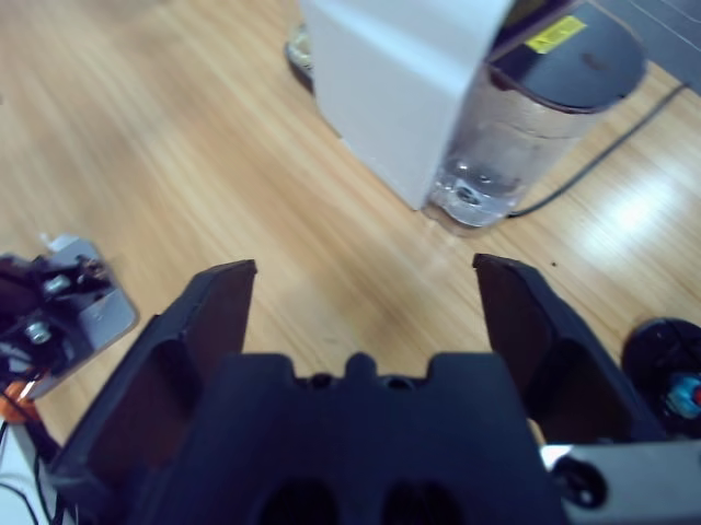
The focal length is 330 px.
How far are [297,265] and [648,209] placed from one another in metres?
0.38

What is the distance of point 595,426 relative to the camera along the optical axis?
69 millimetres

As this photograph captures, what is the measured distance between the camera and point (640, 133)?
1.257 feet

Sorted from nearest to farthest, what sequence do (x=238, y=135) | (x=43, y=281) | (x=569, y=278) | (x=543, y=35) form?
1. (x=543, y=35)
2. (x=43, y=281)
3. (x=569, y=278)
4. (x=238, y=135)

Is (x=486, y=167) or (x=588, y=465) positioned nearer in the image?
(x=588, y=465)

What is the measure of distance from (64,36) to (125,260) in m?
0.36

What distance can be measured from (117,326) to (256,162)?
20.8cm

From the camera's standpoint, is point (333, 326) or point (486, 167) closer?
point (486, 167)

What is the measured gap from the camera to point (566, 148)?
21.0 centimetres

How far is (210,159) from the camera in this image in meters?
0.35

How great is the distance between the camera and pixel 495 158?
230mm

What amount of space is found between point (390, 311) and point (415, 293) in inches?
1.19

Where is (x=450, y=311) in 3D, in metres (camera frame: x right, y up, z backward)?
(0.086, -0.031, -0.308)

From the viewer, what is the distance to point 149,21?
1.376ft

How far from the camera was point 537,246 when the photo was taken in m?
0.33

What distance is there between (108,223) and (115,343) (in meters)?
0.12

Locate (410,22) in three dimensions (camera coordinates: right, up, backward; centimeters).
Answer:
(3.1, 16.0, -20.1)

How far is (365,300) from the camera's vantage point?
0.31m

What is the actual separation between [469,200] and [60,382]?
15.32 inches

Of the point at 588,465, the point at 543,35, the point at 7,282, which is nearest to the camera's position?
the point at 588,465

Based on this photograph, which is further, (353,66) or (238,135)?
(238,135)

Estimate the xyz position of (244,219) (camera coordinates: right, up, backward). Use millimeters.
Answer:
(-117, 60, -331)

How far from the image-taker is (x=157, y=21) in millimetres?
420
